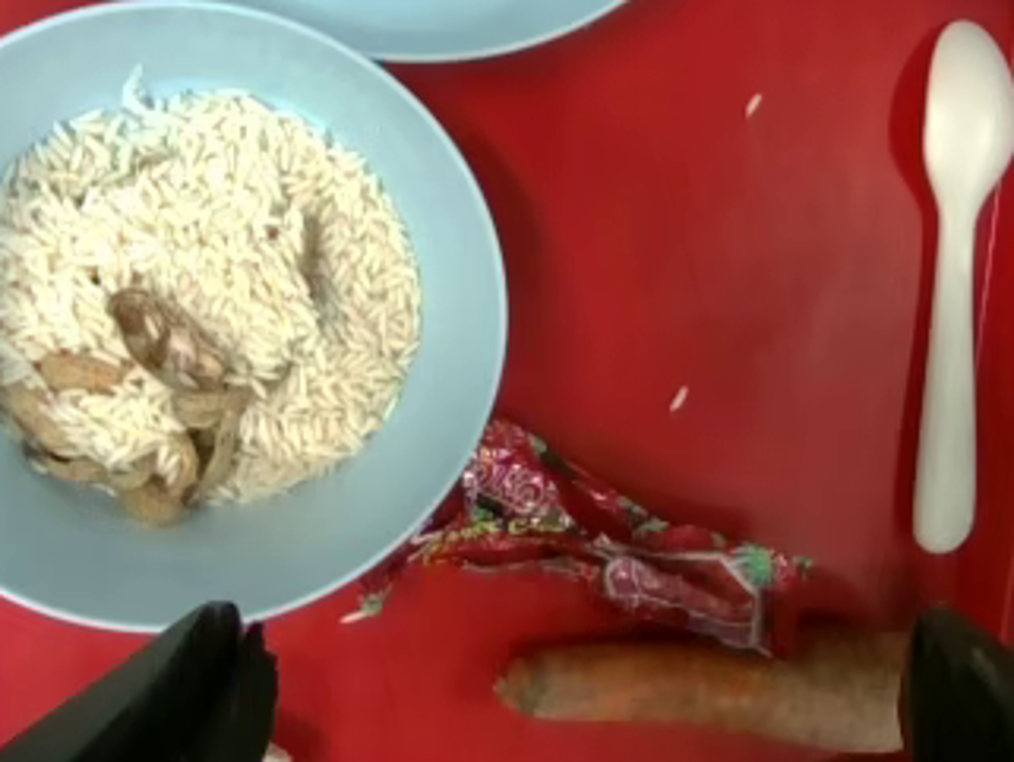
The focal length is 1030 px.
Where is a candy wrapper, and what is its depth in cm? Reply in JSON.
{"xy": [532, 513], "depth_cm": 26.6}
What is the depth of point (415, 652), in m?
0.266
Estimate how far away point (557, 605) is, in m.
0.278
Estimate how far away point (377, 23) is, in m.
0.229
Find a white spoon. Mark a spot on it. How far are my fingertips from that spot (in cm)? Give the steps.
Where the fingertips would meet: at (575, 657), depth ≈ 9.5 cm
White spoon: at (974, 102), depth ≈ 29.3 cm
Forward = object depth − fingertip depth = 29.3 − 9.5 = 19.8 cm
Right of the fingertips ≈ 11.3 cm
Down from the fingertips ≈ -8.9 cm
Distance = √(forward² + right² + down²) = √(19.8² + 11.3² + (-8.9)²) = 24.5 cm
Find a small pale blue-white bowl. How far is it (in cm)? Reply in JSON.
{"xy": [26, 529], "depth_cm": 20.1}
